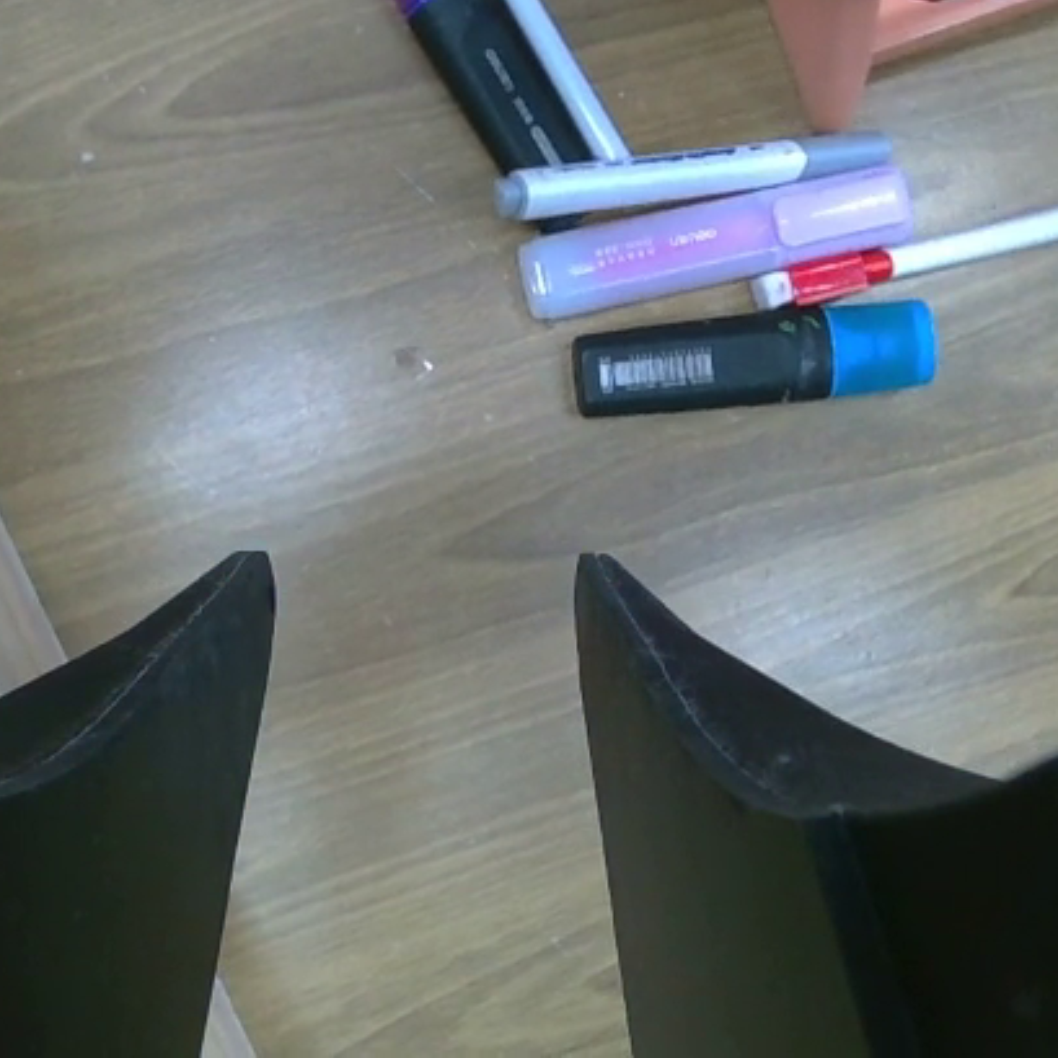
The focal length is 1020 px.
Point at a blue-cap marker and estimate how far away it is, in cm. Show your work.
Location: (867, 347)
Opposite edges: (574, 376), (934, 342)
Size in the image = sqrt((934 - 574)^2 + (376 - 342)^2) = 362 px
Real size ≈ 10.7 cm
Depth = focal length * real size / size in the image = 1020 * 10.7 / 362 = 30.1 cm
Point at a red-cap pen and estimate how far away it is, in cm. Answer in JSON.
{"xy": [823, 280], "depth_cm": 29.5}
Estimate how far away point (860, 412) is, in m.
0.310
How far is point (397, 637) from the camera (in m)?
0.296
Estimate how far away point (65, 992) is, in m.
0.074
